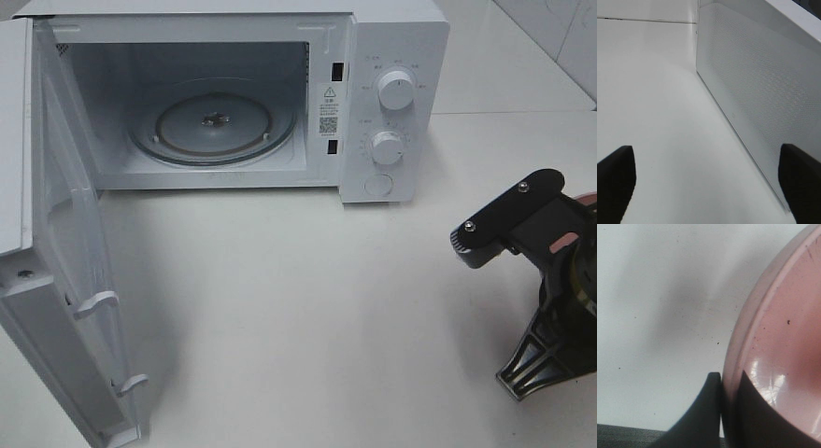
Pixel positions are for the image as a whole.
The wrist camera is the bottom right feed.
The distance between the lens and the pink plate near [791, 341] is 5 in.
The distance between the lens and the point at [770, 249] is 9 in.
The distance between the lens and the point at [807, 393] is 5 in.
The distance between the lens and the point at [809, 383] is 5 in.
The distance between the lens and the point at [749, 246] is 9 in.
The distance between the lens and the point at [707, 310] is 8 in.
